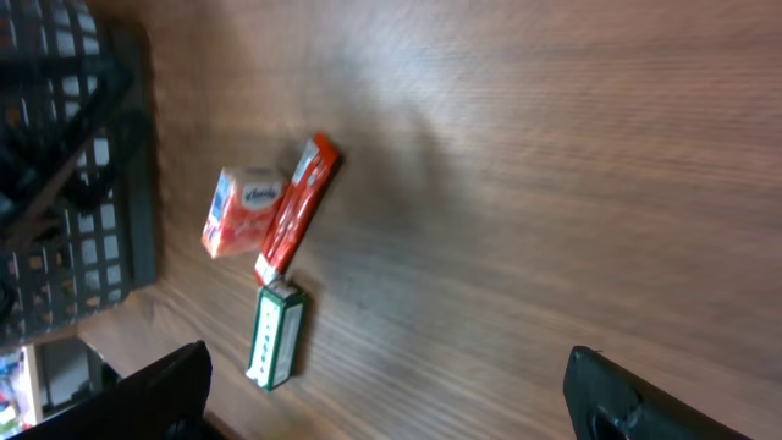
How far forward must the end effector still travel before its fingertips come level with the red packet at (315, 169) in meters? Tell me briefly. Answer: About 0.213m.
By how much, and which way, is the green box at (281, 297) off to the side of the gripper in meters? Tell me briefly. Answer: Probably 0.087m to the left.
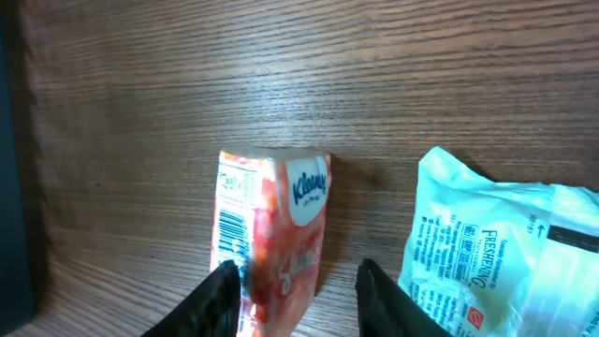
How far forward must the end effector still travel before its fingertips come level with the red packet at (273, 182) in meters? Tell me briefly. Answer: About 0.008m.
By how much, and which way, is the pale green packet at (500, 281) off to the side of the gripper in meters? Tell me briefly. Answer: Probably 0.061m to the right.
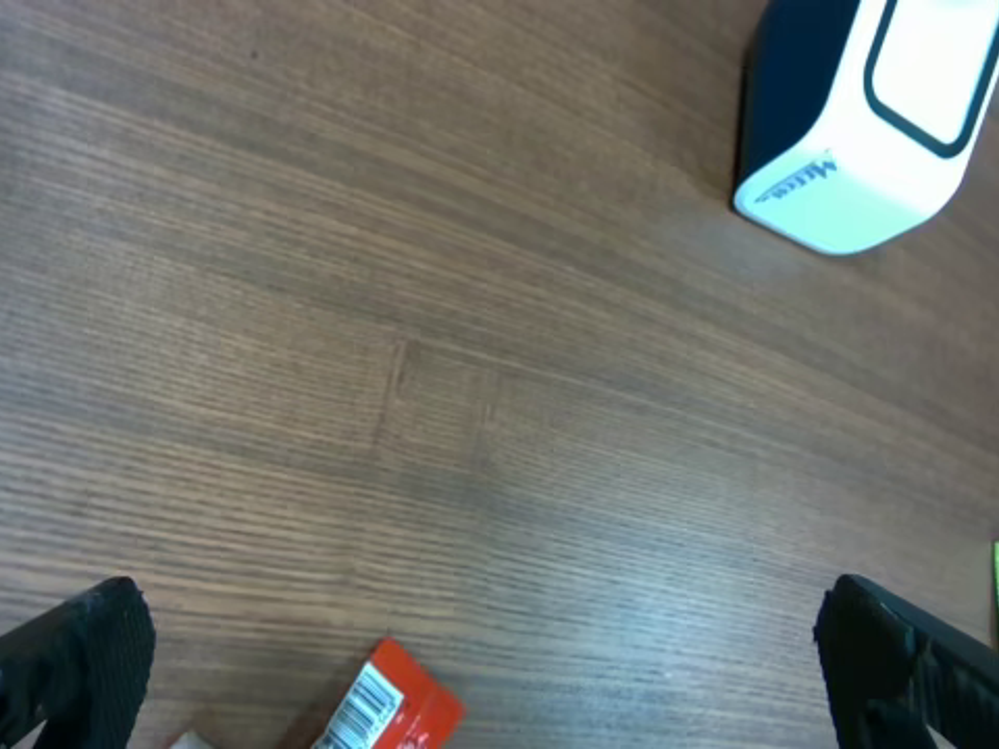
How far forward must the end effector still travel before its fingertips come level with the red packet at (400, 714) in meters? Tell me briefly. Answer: About 0.064m.
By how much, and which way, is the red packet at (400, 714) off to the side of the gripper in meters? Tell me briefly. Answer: Probably 0.026m to the left.
